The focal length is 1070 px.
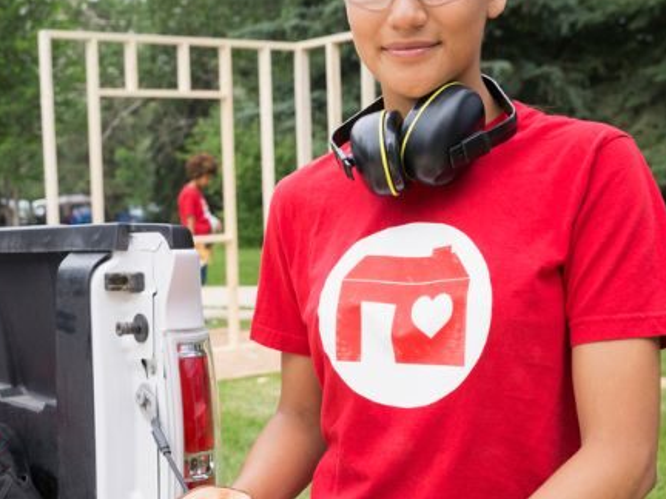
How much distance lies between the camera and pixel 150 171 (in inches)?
1372

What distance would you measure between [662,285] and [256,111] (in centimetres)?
1709

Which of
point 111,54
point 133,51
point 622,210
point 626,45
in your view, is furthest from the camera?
point 111,54

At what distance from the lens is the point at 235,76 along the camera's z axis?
83.3 ft

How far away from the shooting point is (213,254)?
22.5 meters

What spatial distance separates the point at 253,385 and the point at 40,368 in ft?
20.2

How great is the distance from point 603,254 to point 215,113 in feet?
116

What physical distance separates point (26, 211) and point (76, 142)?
9.93ft

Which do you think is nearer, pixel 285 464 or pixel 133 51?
pixel 285 464

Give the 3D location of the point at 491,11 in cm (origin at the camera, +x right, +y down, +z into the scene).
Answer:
(22, -34, 155)

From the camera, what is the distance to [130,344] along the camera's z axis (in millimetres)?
1854

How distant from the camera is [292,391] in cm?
173

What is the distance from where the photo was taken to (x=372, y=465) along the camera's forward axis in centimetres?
147

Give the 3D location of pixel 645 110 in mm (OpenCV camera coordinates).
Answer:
(5124, -2308, 18428)

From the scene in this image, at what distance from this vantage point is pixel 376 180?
4.93 feet

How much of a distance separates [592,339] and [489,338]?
0.13 m

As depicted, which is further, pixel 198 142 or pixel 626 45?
pixel 198 142

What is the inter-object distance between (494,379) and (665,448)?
5588mm

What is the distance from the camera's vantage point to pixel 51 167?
853 centimetres

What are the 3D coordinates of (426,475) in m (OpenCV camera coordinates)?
(0.12, 0.30, 1.42)

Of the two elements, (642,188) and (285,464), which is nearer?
(642,188)

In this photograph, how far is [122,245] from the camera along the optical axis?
183cm

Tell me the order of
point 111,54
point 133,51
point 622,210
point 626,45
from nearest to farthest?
point 622,210 < point 133,51 < point 626,45 < point 111,54
